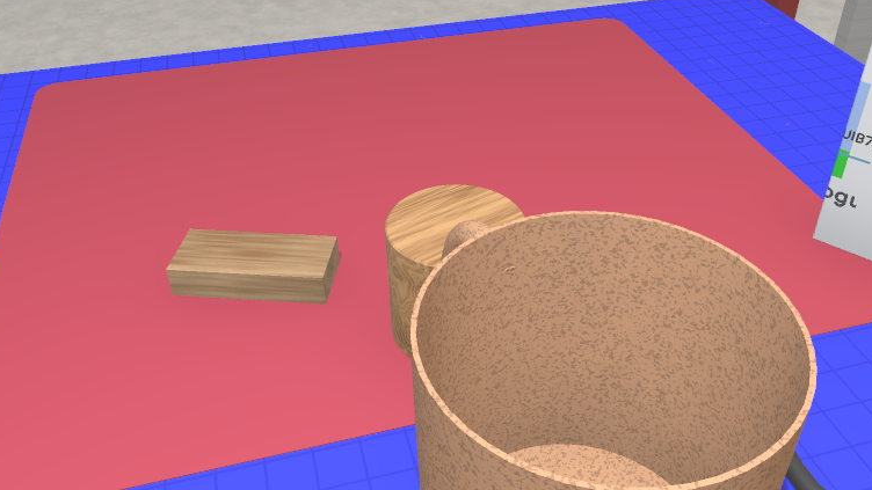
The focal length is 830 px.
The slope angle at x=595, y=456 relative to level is 0°.
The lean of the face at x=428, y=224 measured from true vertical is 90°.
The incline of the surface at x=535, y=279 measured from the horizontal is 90°.
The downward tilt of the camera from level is 38°.
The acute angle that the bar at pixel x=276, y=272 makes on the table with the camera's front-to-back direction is 83°.
